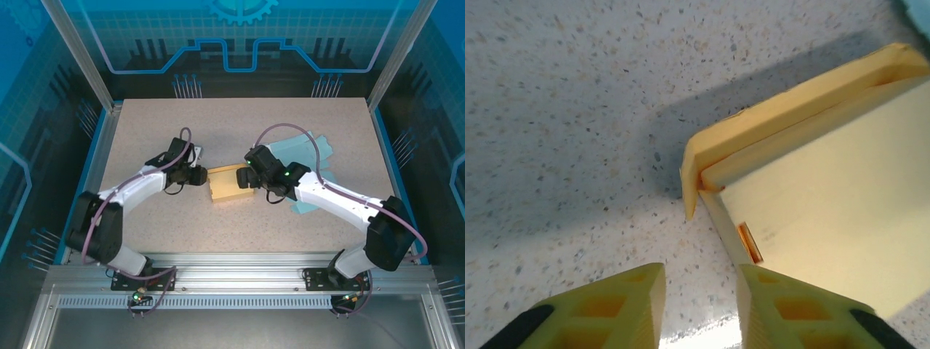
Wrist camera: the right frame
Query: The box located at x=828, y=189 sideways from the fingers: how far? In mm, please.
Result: 63 mm to the right
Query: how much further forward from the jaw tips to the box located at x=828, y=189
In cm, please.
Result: 6 cm
